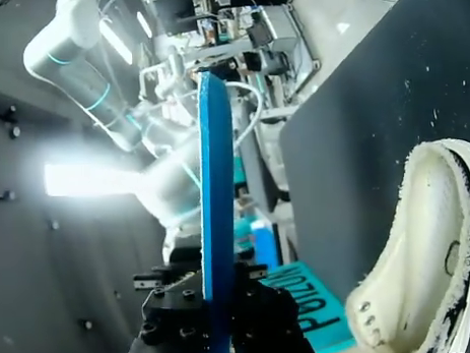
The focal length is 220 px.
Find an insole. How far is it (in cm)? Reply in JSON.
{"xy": [215, 200], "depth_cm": 7.7}
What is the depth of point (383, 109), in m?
0.164
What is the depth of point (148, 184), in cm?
34.7
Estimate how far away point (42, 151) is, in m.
1.965
